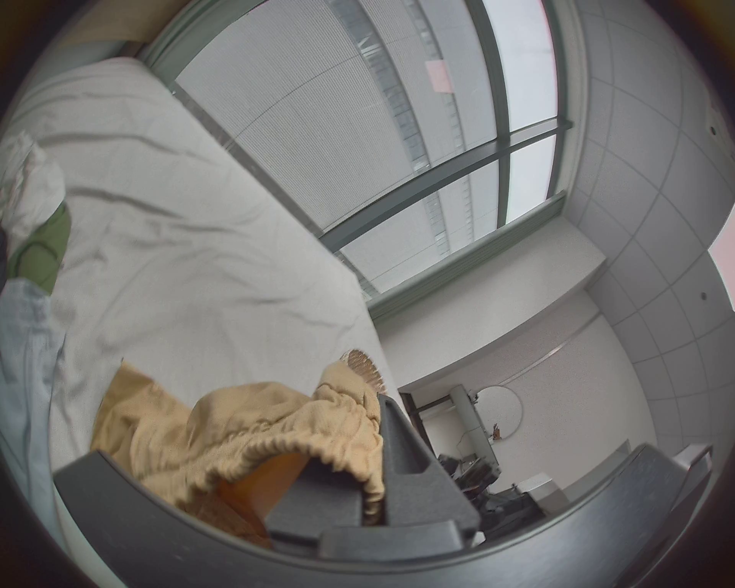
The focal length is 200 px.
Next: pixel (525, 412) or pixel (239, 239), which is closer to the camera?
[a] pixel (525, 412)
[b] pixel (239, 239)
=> [b] pixel (239, 239)
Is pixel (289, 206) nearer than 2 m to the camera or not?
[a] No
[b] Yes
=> [b] Yes
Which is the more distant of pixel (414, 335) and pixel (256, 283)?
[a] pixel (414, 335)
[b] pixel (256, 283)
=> [a] pixel (414, 335)
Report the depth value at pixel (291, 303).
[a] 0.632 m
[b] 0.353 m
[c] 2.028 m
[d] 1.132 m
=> [a] 0.632 m
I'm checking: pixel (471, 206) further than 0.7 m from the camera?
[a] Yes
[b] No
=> [a] Yes
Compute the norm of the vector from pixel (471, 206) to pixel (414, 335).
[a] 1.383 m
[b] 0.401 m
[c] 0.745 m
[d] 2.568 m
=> [a] 1.383 m
